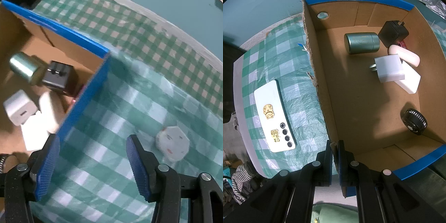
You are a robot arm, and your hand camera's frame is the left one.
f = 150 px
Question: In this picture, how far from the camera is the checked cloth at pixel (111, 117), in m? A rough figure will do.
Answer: 0.27 m

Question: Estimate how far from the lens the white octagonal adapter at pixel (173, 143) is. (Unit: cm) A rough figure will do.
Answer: 26 cm

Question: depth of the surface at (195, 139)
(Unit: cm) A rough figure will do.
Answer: 28 cm

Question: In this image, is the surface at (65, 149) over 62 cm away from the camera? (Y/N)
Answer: N

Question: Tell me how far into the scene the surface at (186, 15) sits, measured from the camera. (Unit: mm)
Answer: 505 mm

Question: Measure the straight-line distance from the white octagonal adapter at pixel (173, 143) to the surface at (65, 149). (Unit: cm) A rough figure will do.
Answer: 19 cm

